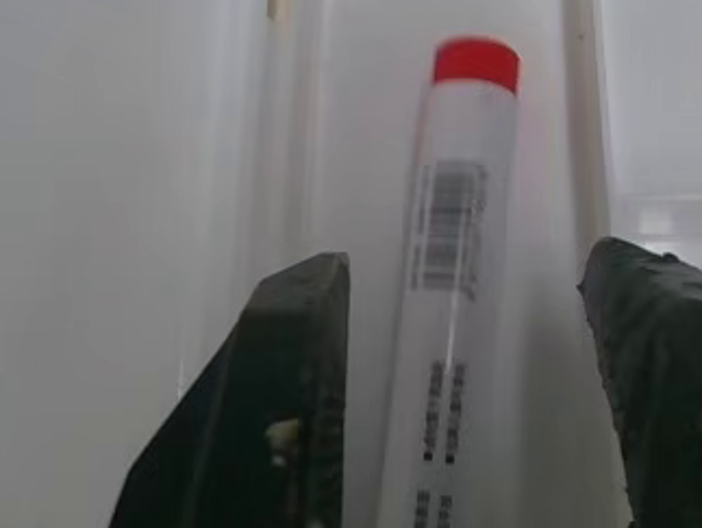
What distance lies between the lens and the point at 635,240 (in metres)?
0.126

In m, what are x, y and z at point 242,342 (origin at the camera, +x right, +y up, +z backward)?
(-0.010, -0.007, -0.084)

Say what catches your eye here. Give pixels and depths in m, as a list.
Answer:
- red marker (453, 309): 0.116 m

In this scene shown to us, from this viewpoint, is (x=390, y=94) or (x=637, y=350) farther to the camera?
(x=390, y=94)

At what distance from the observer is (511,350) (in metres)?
0.124

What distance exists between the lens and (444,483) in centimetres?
11.2

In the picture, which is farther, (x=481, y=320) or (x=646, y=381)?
(x=481, y=320)

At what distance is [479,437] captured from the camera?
115mm

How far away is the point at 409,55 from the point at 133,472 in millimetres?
91

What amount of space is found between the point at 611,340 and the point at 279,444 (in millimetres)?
50

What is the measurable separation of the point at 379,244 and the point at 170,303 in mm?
32

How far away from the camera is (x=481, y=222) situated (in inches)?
4.69

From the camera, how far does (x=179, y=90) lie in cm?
12.7

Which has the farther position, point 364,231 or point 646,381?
point 364,231

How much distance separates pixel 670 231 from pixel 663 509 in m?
0.056

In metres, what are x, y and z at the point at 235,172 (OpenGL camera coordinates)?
(-0.017, 0.014, -0.131)

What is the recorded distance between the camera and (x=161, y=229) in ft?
0.403

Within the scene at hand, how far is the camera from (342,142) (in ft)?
0.454
